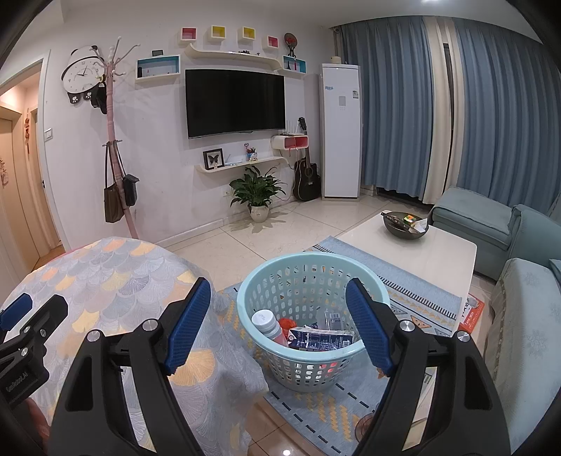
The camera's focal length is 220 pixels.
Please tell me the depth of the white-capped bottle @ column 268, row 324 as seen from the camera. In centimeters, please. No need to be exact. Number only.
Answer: 32
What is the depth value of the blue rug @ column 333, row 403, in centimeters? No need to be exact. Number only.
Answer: 35
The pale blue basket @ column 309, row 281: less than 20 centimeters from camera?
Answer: nope
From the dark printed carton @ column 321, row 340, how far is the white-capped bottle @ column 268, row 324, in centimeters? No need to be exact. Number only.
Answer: 11
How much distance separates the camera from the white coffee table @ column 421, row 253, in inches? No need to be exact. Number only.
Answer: 33
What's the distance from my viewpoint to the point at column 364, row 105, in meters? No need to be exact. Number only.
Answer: 2.27
